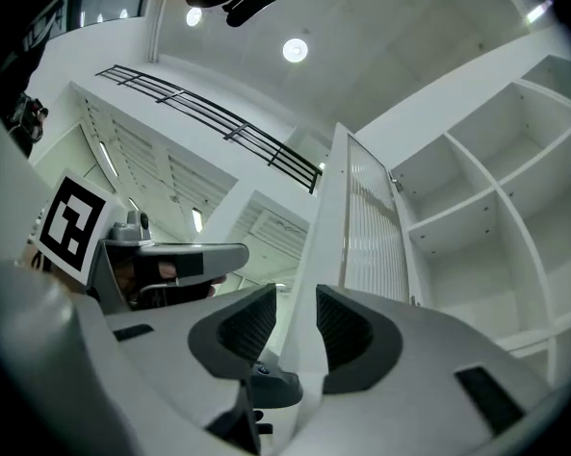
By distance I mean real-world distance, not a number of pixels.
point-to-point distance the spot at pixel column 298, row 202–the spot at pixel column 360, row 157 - 137.8 cm
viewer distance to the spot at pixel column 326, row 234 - 19.3 cm
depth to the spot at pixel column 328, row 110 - 321.3 cm
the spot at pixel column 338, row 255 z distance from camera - 18.7 cm
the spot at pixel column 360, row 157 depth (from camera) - 38.2 cm
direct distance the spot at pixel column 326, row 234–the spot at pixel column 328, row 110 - 460.7 cm
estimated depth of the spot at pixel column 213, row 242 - 119.7 cm
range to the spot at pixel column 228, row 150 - 154.4 cm
